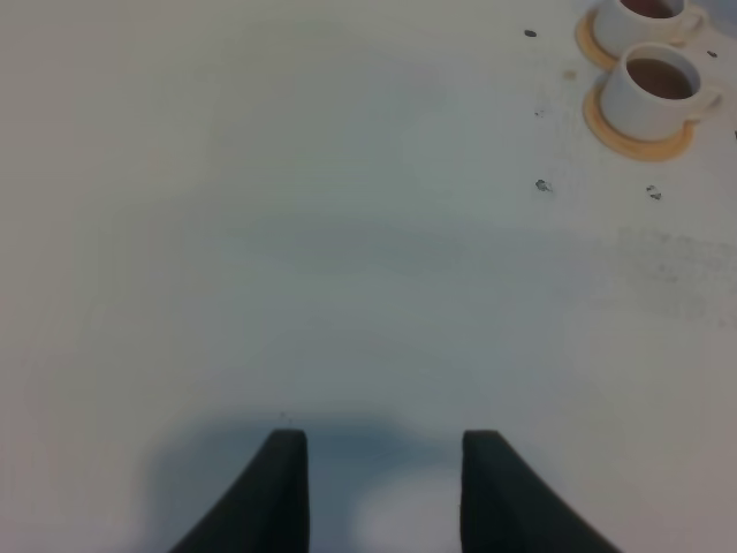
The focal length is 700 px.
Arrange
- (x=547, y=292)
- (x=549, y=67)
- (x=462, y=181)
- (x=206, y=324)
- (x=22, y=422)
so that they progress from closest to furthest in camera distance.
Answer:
(x=22, y=422), (x=206, y=324), (x=547, y=292), (x=462, y=181), (x=549, y=67)

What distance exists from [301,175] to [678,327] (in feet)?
0.756

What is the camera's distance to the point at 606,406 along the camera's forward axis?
0.354 metres

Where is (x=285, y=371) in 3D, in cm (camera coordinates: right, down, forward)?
(-4.5, 4.5, 34.8)

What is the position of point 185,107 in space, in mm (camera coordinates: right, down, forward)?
(-118, -108, 438)

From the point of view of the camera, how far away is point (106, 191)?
0.397 metres

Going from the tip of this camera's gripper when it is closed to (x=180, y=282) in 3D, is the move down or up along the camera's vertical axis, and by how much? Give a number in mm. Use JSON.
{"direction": "up", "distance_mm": 29}

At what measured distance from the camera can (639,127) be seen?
44.5 centimetres

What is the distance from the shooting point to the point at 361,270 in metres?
0.386

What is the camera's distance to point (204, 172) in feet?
1.351

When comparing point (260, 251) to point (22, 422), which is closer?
point (22, 422)

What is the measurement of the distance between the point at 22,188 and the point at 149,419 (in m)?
0.162

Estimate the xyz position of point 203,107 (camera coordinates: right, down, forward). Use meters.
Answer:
(-0.107, -0.108, 0.440)

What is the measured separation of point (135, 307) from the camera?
0.360 meters

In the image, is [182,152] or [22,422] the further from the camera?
[182,152]

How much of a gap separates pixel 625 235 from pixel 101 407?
0.994 ft

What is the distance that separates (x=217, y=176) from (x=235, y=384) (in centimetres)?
13.4

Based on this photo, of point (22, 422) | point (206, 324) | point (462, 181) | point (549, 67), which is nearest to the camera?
point (22, 422)

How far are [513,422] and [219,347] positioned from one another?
0.150m

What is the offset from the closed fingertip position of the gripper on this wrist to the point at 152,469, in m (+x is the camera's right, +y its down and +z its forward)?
(-0.103, 0.054, 0.192)

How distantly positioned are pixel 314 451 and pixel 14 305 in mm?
169

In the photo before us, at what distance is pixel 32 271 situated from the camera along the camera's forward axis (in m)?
0.366

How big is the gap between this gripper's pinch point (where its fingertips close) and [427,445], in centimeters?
21.6

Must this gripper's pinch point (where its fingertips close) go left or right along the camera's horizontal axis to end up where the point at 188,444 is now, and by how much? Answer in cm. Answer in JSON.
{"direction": "left", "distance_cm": 8.9}

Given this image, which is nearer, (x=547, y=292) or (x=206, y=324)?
(x=206, y=324)

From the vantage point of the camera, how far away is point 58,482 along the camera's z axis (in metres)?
0.309

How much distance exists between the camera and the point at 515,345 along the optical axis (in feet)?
1.208
